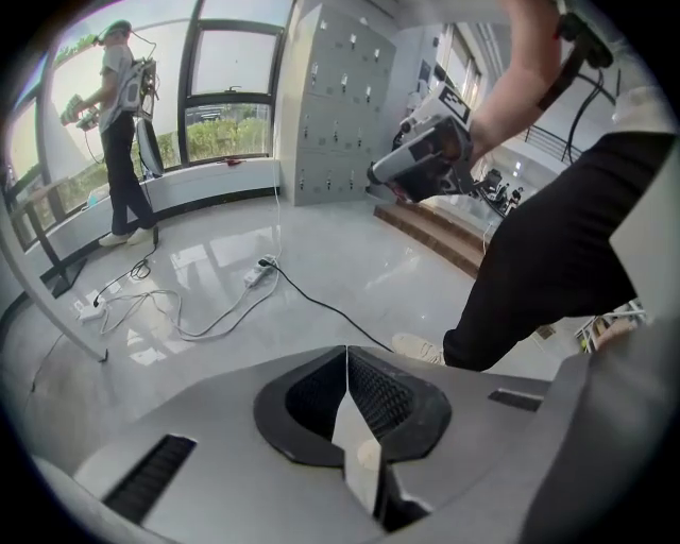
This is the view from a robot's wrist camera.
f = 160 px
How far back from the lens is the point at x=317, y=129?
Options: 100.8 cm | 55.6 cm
100.8 cm
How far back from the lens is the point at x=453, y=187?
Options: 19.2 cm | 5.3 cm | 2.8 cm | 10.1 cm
19.2 cm
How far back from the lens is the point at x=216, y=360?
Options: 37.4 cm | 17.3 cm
37.4 cm
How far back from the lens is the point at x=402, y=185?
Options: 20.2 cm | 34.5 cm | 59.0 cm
20.2 cm
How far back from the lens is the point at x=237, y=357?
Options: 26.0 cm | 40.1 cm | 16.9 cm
40.1 cm
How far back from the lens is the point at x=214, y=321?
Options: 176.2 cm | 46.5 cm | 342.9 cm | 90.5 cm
46.5 cm
